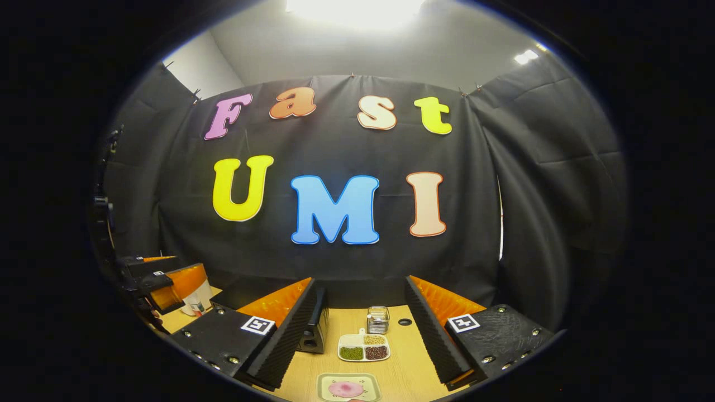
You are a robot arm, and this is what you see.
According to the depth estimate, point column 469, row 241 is 685 millimeters from the camera.
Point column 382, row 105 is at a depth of 706 millimeters.
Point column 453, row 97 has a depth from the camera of 754 millimeters.
